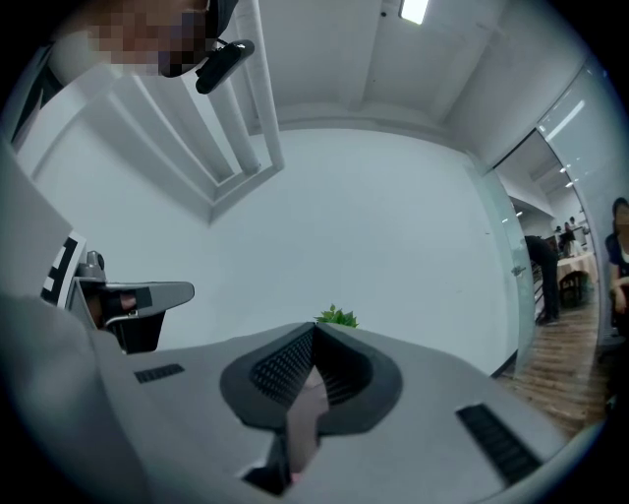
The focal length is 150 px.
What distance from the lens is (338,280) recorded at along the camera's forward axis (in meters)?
0.754

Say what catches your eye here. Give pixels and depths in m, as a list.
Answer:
- green plant (337, 316): 0.637 m

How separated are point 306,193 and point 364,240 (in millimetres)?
456

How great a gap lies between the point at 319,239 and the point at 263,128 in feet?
2.330

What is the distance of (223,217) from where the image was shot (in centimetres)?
84.7

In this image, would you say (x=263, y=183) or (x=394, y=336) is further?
(x=263, y=183)

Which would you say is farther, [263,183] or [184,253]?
[263,183]

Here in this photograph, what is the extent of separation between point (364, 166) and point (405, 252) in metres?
0.661

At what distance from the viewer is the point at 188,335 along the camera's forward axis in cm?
60.5

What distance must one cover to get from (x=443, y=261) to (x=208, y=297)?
144.9 cm

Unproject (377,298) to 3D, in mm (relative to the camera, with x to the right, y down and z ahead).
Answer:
(334, 247, 724)

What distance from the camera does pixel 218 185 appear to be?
2.981 feet

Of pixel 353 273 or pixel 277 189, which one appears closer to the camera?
pixel 353 273

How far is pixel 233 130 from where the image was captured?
629 mm

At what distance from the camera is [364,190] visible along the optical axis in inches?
35.22

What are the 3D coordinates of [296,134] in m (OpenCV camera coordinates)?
(-0.153, -0.993, 1.052)

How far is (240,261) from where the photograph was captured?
77.8 centimetres

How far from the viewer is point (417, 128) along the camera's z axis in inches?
52.02
